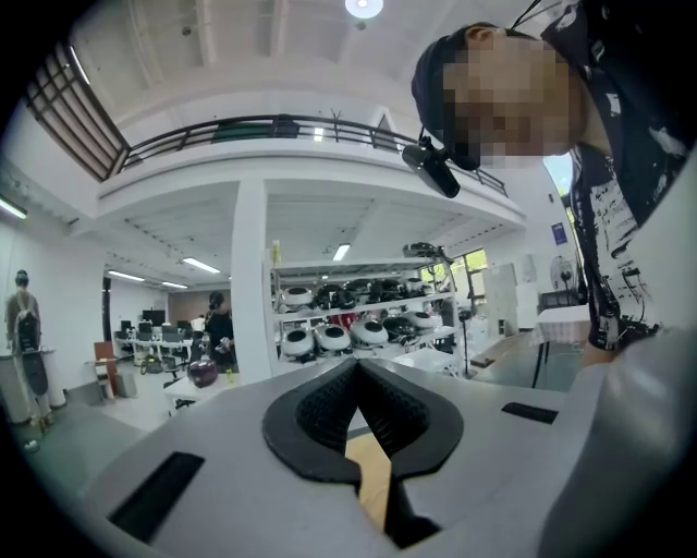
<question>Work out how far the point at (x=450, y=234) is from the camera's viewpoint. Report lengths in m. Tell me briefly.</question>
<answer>Approximately 4.13m.</answer>
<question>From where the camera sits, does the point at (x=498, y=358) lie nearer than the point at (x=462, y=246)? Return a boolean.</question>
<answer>true</answer>
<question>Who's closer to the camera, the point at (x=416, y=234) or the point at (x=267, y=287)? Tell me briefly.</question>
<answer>The closer one is the point at (x=267, y=287).</answer>
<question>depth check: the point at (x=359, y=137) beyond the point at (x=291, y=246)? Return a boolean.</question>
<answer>false</answer>
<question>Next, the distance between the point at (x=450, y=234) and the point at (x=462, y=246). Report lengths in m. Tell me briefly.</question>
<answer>About 1.35m apart.</answer>
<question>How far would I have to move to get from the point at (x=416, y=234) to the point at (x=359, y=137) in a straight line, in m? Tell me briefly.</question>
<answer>Close to 2.54m.</answer>
